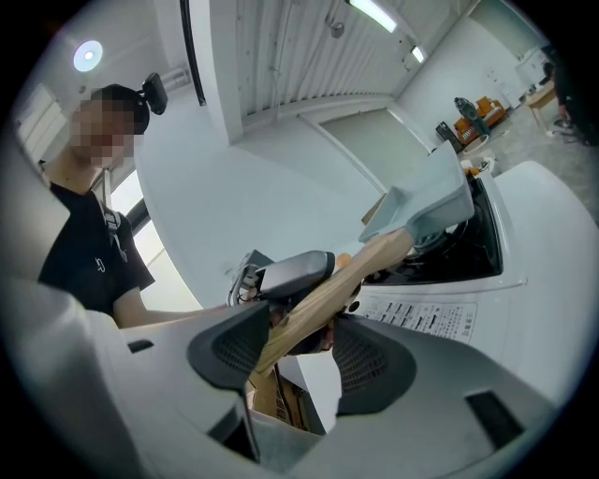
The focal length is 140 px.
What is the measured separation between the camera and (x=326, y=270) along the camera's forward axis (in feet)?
0.333

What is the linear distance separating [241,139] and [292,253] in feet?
4.841

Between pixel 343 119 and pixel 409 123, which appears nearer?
pixel 343 119

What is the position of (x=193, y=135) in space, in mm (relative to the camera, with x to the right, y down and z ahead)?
(-1388, -1312, 1324)

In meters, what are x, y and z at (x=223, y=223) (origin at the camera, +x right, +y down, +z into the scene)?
(-0.699, -0.120, 1.180)

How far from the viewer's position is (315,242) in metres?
1.314

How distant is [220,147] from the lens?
1.358 meters

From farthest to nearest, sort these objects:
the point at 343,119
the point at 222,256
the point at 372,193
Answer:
the point at 343,119, the point at 372,193, the point at 222,256

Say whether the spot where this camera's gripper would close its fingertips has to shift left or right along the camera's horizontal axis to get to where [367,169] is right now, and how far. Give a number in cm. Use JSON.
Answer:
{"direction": "right", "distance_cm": 89.9}

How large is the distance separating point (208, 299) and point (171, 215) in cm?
87.8

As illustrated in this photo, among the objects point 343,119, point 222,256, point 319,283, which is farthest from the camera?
point 343,119

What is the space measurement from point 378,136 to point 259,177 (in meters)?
2.779

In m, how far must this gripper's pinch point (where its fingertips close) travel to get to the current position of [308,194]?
1.413

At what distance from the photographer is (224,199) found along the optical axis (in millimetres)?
1230

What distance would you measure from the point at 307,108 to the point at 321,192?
150.7 centimetres

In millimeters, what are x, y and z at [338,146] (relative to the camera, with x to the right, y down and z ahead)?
(517, -1230, 1702)

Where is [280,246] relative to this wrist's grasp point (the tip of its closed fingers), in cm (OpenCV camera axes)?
(-17.2, 3.8, 113.2)

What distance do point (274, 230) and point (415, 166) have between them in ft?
11.091

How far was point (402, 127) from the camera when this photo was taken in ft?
9.592

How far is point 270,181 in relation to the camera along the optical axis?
4.503 ft

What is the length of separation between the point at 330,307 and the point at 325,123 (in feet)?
9.600

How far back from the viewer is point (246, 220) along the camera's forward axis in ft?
4.042

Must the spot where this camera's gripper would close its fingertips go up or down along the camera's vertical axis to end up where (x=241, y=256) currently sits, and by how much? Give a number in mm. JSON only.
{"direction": "down", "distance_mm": 123}

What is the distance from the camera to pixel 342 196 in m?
1.511

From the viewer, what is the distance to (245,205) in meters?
1.262

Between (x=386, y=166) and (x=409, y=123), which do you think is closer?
(x=386, y=166)

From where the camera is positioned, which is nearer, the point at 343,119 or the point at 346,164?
the point at 346,164
